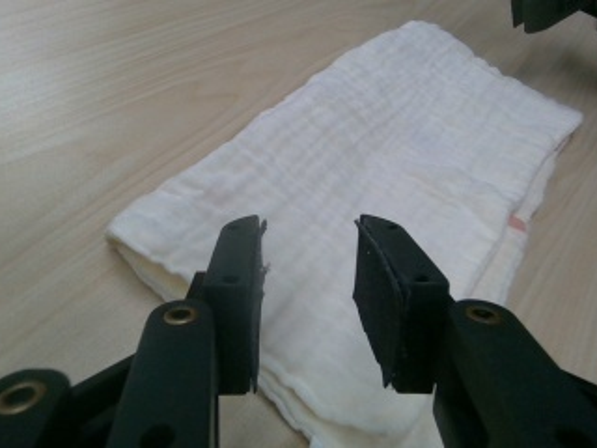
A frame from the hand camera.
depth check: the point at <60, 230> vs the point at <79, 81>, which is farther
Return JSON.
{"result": "point at <79, 81>"}
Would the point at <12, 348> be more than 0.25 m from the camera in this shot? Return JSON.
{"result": false}
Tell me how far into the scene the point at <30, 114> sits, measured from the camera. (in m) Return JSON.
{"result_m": 0.181}
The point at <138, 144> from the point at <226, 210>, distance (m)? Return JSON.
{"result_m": 0.058}
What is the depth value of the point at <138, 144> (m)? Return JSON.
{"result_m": 0.188}
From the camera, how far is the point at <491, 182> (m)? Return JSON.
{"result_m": 0.237}
